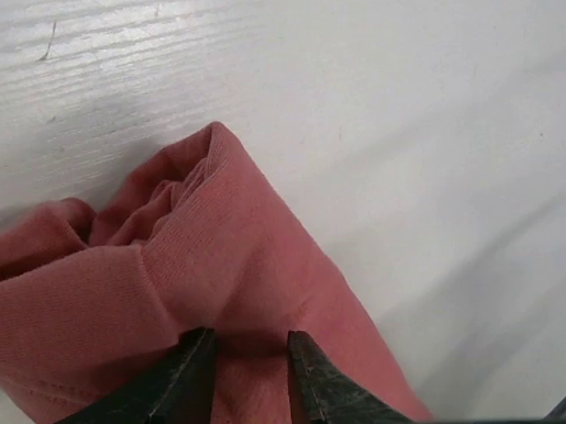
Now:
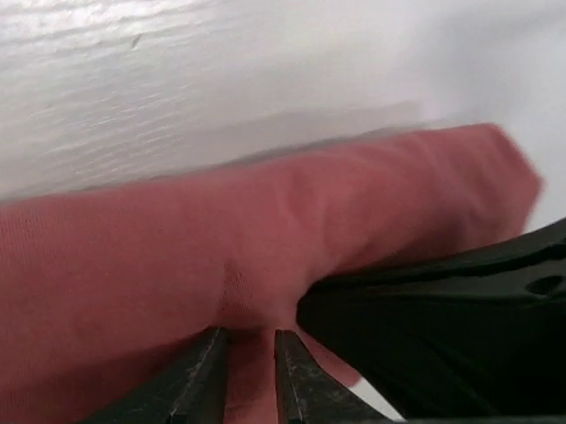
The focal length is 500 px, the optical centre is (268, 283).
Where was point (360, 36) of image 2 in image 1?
[356, 191]
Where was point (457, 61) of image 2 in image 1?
[444, 186]
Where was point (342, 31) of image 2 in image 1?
[340, 191]
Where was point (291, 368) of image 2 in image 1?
on the gripper
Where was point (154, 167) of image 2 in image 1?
hidden
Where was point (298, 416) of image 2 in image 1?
on the gripper
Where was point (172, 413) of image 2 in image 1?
on the gripper
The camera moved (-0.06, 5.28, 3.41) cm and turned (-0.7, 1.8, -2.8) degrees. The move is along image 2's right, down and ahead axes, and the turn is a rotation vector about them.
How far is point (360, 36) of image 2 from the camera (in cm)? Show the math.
Same point in image 1: (356, 191)
Lens distortion: small
With the camera's turn undone = (356, 191) rotated by (0.7, -1.8, 2.8) degrees = (345, 189)
Shift in y = 189 − 36 = 153 px
Pixels from centre = 189 − 283 = -94 px
Depth = (focal length × move down − pixels from centre × move ahead) ÷ shift = (500 × 5.28 − (-94) × 3.41) ÷ 153 = (2640 − (-320.54)) ÷ 153 = 2960.54 ÷ 153 = 19.3 cm
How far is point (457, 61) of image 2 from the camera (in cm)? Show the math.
Same point in image 1: (444, 186)
Lens distortion: small
With the camera's turn undone = (444, 186) rotated by (0.7, -1.8, 2.8) degrees = (432, 189)
Shift in y = 189 − 61 = 128 px
Pixels from centre = 189 − 283 = -94 px
Depth = (focal length × move down − pixels from centre × move ahead) ÷ shift = (500 × 5.28 − (-94) × 3.41) ÷ 128 = (2640 − (-320.54)) ÷ 128 = 2960.54 ÷ 128 = 23.1 cm
